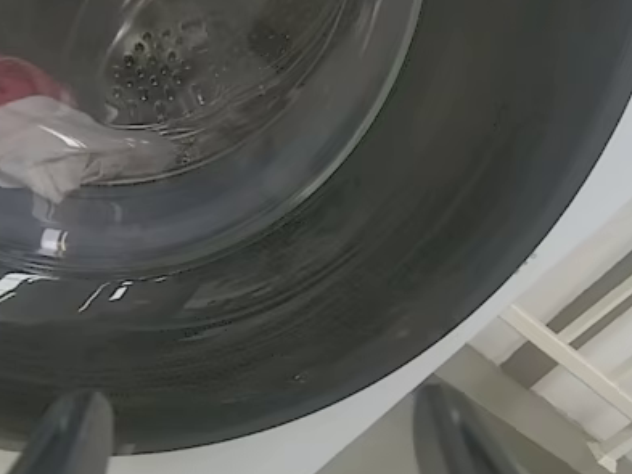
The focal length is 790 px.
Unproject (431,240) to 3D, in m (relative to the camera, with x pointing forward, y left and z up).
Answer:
(0.371, -0.054, -0.002)

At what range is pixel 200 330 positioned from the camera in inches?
15.28

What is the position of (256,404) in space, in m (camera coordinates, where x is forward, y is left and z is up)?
(0.396, 0.030, -0.086)

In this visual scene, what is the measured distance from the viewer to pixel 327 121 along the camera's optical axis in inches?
15.00

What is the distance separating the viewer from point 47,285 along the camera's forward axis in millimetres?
389

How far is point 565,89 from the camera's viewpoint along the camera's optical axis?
338 mm

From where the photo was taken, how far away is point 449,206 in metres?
0.36

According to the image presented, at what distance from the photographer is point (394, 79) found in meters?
0.35

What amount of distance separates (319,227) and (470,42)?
10.6cm

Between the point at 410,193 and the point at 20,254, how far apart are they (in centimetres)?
20.0

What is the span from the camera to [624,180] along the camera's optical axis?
418 mm

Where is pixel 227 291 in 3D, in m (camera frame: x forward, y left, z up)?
(0.387, 0.044, -0.028)

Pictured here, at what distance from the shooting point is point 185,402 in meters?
0.39

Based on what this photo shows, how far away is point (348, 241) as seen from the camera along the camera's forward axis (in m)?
0.37

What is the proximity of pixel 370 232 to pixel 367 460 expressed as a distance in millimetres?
872
